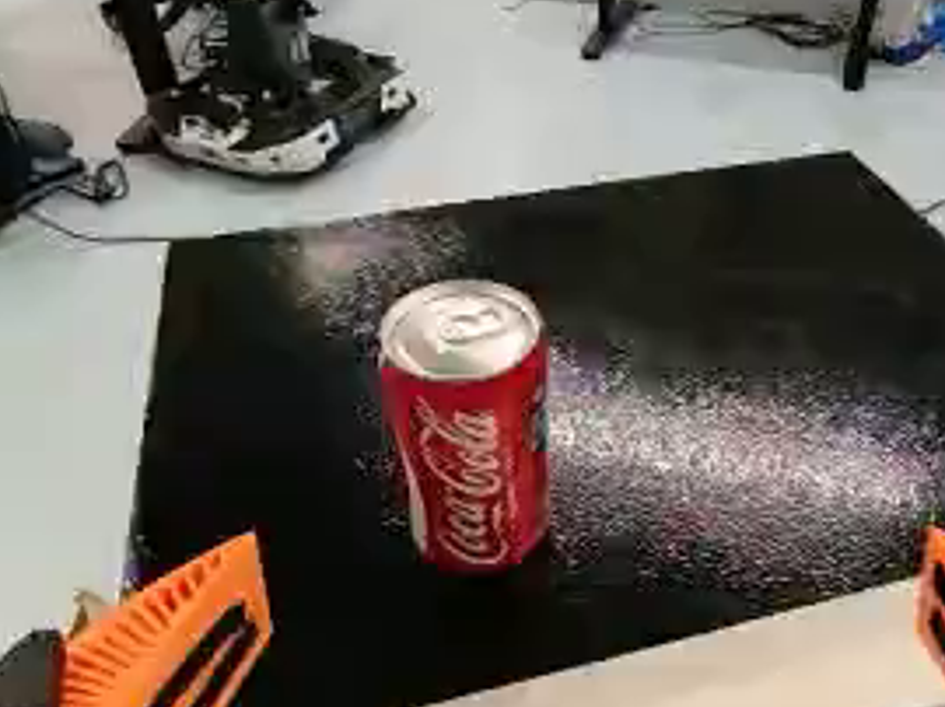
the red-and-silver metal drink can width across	52 millimeters
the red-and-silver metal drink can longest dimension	112 millimeters
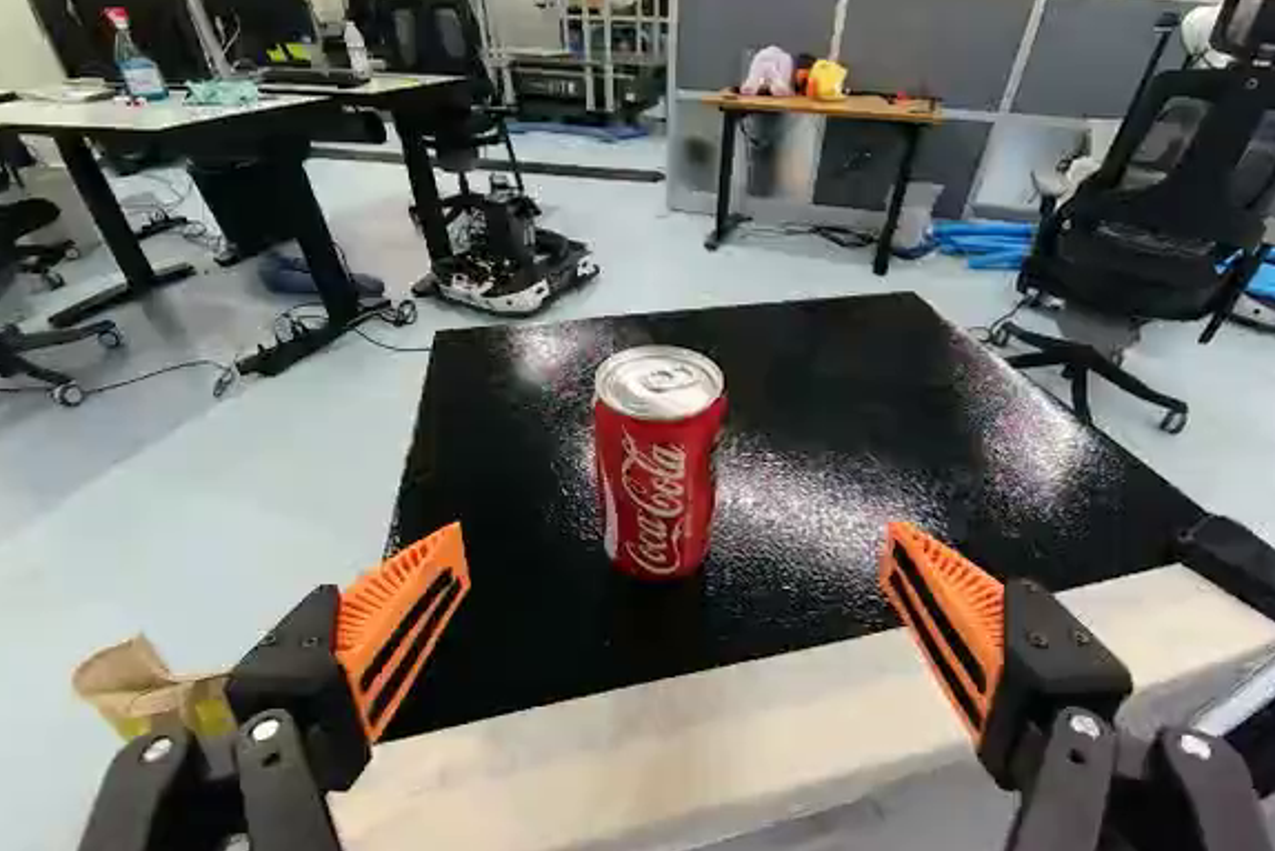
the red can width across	51 millimeters
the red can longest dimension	114 millimeters
